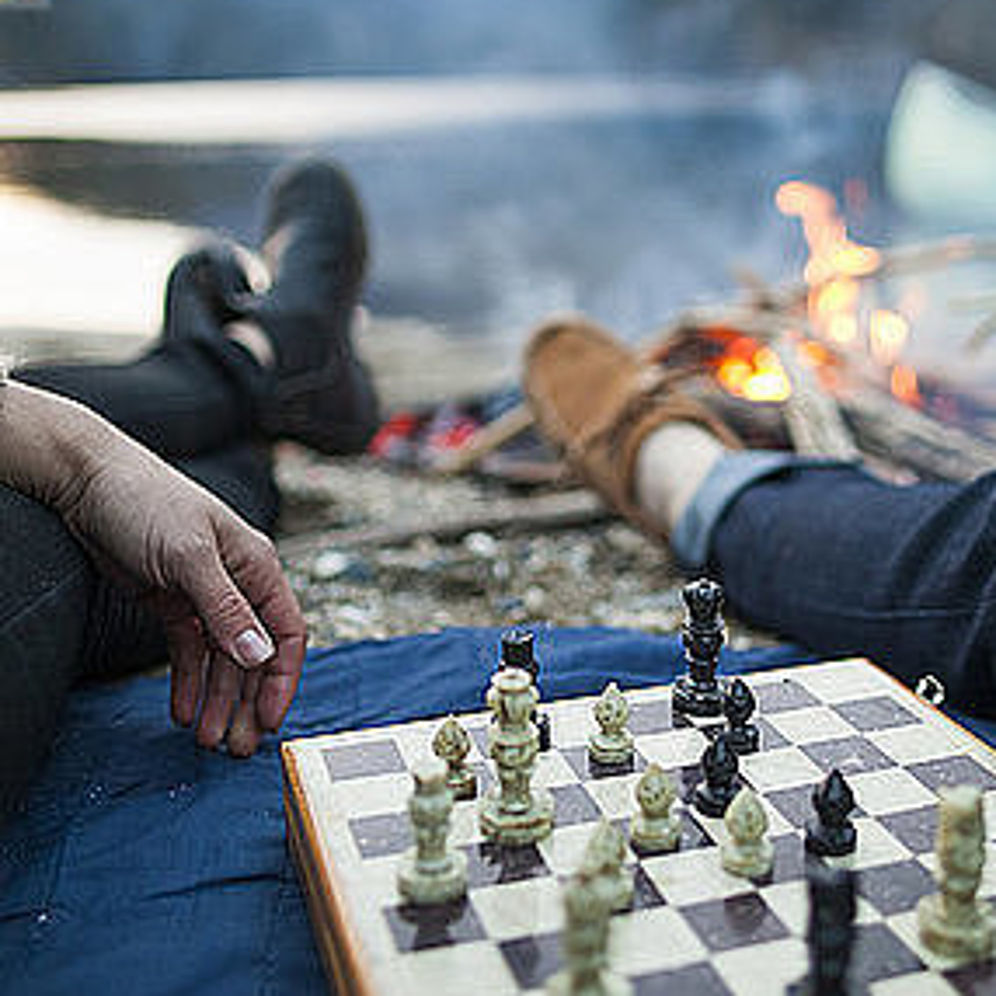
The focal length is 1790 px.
Input: Distance of the spot at x=513, y=15 from the lens? A rough figure will do. Use a full sentence.
Output: The spot at x=513, y=15 is at a depth of 2.2 metres.
Input: what depth is the black boot at x=294, y=308 at
A rough figure will do. Use a full sentence.
Output: The black boot at x=294, y=308 sits 1.6 metres from the camera.
Input: depth from camera for the brown leather boot at x=604, y=409
A rough figure will do. Use a full sentence.
Output: The camera is separated from the brown leather boot at x=604, y=409 by 1.5 metres.
Input: what is distance of the stick at x=457, y=524 to the camera
A rough figure will do. Use a full sentence.
Output: The range from the camera to the stick at x=457, y=524 is 1.5 metres.
Input: Along the viewing direction, how far away is the spot at x=168, y=896? A rough figure will do. Use a full sentence.
Output: The z-distance from the camera to the spot at x=168, y=896 is 0.9 metres.
